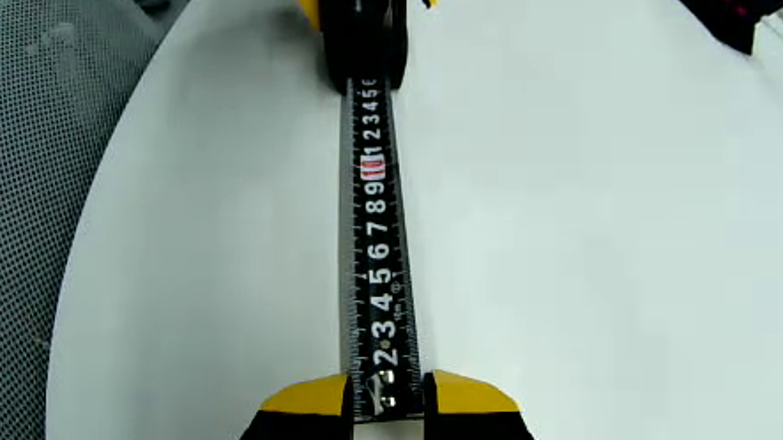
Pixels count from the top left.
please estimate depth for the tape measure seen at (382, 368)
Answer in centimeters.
11.5 centimeters
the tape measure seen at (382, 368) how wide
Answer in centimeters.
2.3 centimeters
